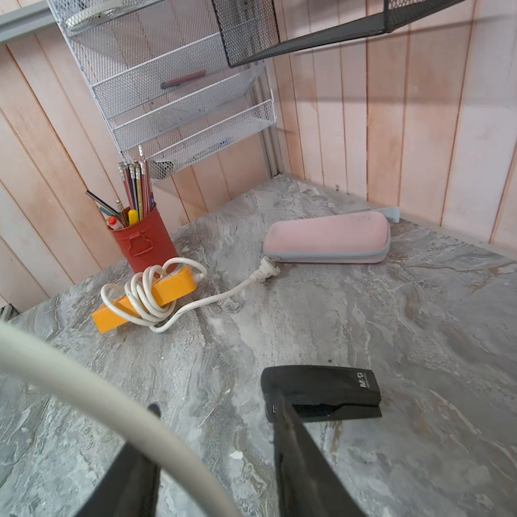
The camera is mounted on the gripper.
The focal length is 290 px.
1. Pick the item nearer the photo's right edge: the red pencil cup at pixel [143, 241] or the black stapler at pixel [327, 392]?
the black stapler
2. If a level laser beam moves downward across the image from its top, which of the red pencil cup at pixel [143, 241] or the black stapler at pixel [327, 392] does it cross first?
the red pencil cup
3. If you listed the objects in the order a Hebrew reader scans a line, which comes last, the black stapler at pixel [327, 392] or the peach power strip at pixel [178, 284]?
the peach power strip
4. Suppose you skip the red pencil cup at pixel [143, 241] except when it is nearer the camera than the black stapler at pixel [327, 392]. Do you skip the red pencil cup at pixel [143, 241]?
yes
